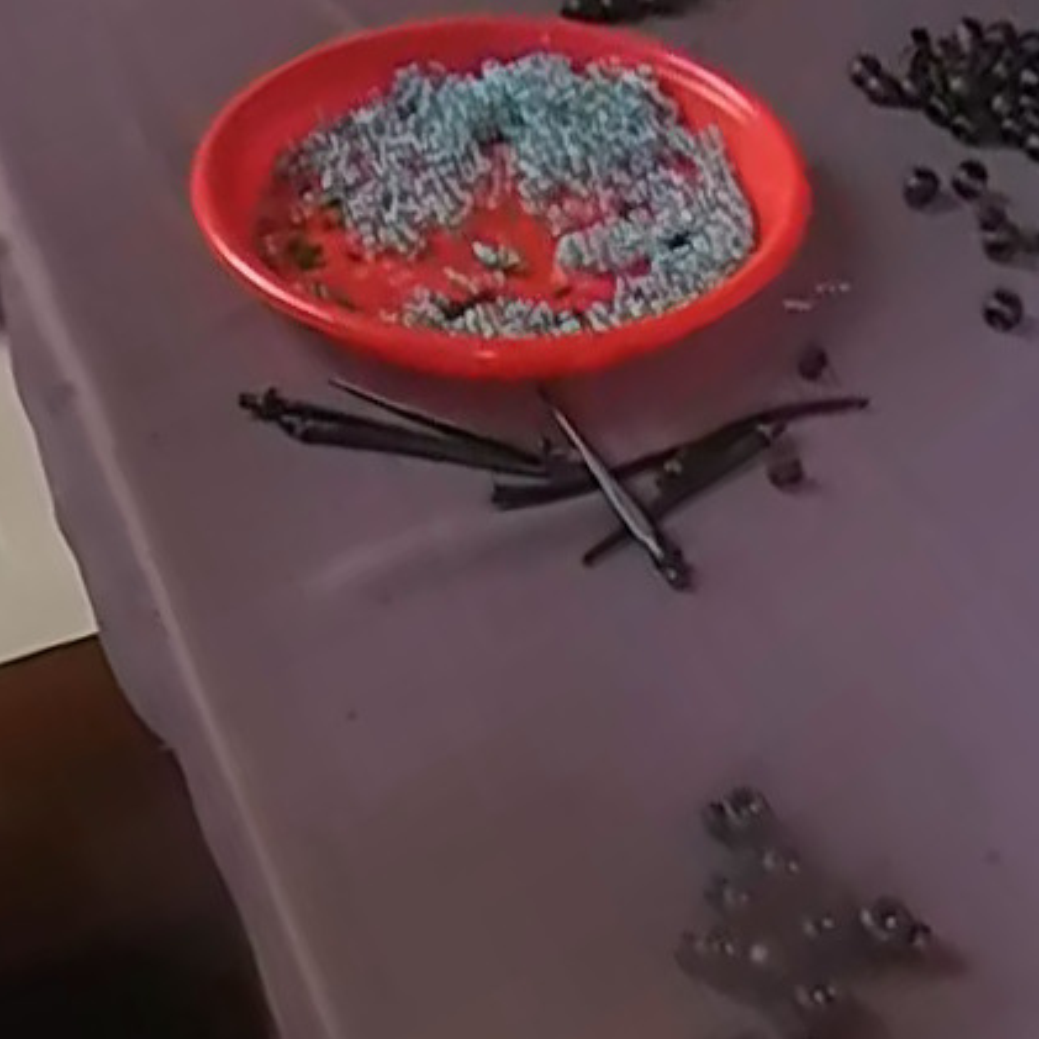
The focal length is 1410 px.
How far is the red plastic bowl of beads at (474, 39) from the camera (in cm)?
60.9
